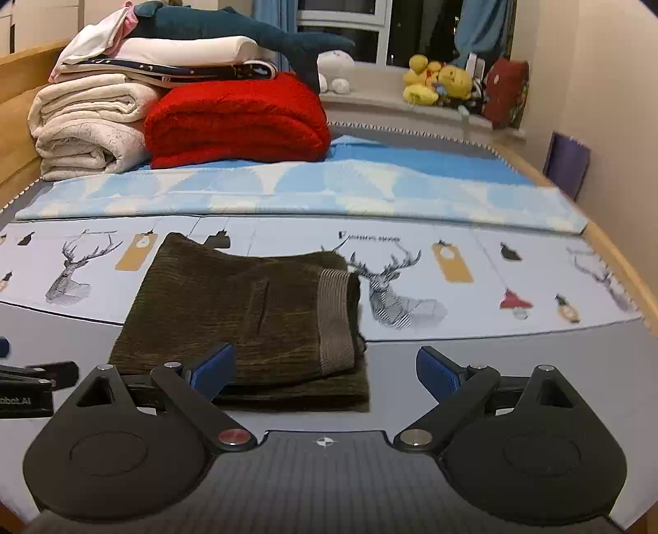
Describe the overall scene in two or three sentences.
A robot gripper with two dark jaws reaches over a wood-framed bed where a folded brown garment lies. Behind it are layers of printed and blue-and-white fabric, with a stack of folded bedding at the back left. A window with blue curtains is in the background, and plush toys sit on its sill.
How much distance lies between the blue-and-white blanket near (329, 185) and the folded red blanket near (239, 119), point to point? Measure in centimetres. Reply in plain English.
Straight-line distance, the blue-and-white blanket near (329, 185) to the folded red blanket near (239, 119): 32.5 centimeters.
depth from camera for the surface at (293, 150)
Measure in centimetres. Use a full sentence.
The z-distance from the camera to the surface at (293, 150) is 84.2 centimeters.
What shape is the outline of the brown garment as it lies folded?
It is roughly a four-sided block with uneven edges.
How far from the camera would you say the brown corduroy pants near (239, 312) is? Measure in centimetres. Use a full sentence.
The distance between the lens and the brown corduroy pants near (239, 312) is 37.3 centimeters.
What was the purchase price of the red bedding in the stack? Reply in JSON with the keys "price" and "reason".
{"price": null, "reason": "I can't tell; a photo doesn't show what it cost."}
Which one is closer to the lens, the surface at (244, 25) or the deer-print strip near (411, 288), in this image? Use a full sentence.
Weighing the surface at (244, 25) against the deer-print strip near (411, 288) for camera distance, the nearer is the deer-print strip near (411, 288).
